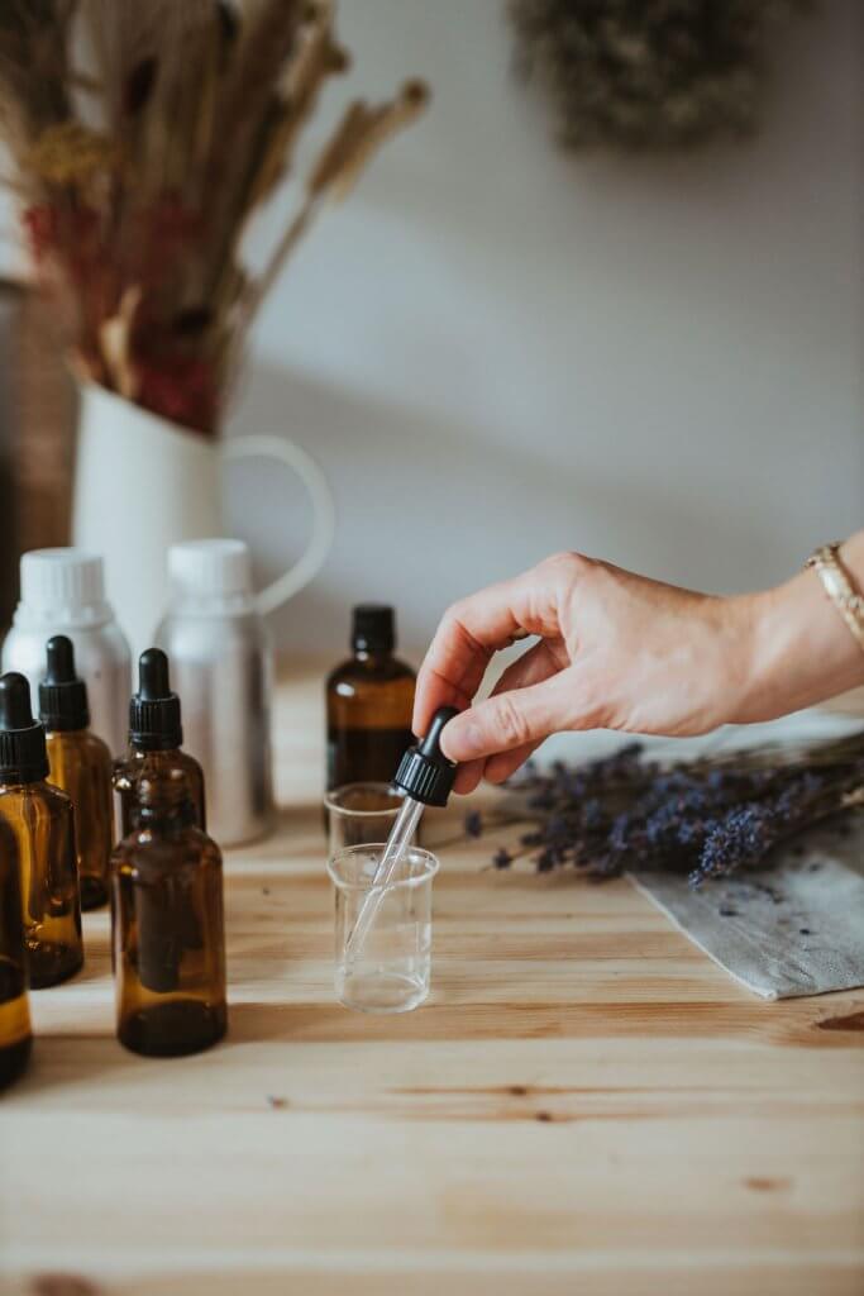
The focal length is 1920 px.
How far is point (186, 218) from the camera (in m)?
0.980
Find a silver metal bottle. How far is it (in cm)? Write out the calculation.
Position in the image: (222, 682)
Endpoints: (204, 542), (242, 841)
Apparent size = √((242 - 204)² + (841 - 542)²) = 301 px
True size ≈ 12.4 cm
Depth = focal length · true size / apparent size = 1920 · 12.4 / 301 = 79.1 cm
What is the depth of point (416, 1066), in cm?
62.8
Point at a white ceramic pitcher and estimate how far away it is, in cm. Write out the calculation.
Position in the image: (168, 503)
Endpoints: (75, 475), (329, 547)
Apparent size = √((329 - 75)² + (547 - 475)²) = 264 px
True size ≈ 13.5 cm
Depth = focal length · true size / apparent size = 1920 · 13.5 / 264 = 98.2 cm
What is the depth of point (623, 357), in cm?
129.5
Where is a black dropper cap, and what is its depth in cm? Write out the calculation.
Position in the image: (154, 706)
Endpoints: (152, 648), (157, 751)
Apparent size = √((157 - 152)² + (751 - 648)²) = 103 px
True size ≈ 3.5 cm
Depth = focal length · true size / apparent size = 1920 · 3.5 / 103 = 65.2 cm
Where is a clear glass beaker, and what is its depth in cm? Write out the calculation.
Position in the image: (388, 933)
Endpoints: (382, 843), (385, 1011)
Apparent size = √((385 - 382)² + (1011 - 843)²) = 168 px
True size ≈ 6.0 cm
Depth = focal length · true size / apparent size = 1920 · 6.0 / 168 = 68.6 cm
